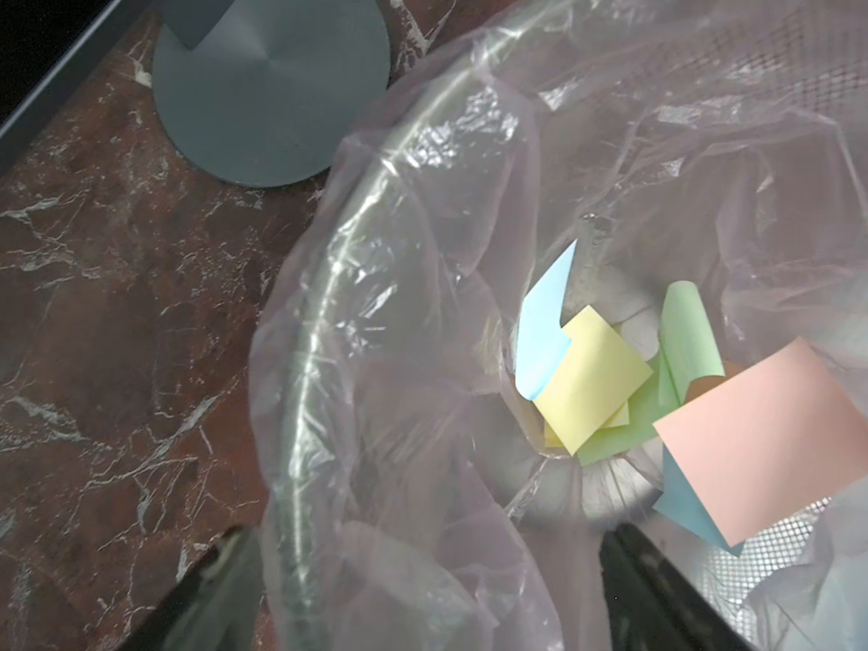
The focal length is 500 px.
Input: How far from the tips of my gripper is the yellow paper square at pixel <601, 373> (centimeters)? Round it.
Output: 22
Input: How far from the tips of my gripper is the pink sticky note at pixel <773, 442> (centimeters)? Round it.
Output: 18
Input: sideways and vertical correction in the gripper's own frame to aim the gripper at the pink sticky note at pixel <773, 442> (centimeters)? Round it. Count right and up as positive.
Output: 14, -7
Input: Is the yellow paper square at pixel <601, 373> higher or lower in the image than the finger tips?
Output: higher
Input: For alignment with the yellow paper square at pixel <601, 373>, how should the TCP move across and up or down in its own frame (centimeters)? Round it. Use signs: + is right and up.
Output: 10, -9
